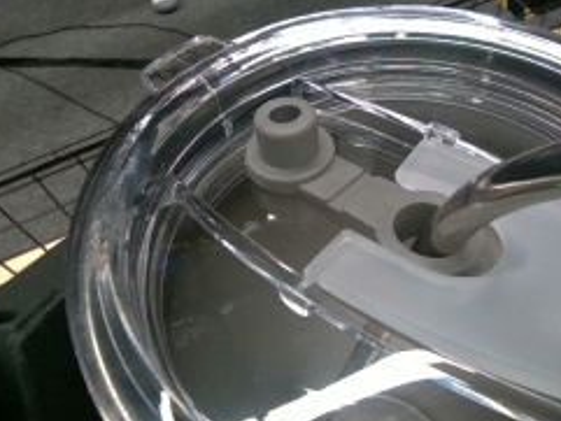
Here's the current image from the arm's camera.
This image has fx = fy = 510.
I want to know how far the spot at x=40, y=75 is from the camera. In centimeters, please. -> 142 centimeters.
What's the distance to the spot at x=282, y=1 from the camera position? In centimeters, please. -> 147 centimeters.
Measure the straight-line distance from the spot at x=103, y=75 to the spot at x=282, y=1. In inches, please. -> 21 inches.
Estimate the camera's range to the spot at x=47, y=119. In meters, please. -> 1.33 meters.
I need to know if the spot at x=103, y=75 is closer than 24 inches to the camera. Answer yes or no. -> No.
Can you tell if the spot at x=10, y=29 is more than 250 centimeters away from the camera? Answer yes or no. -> No.
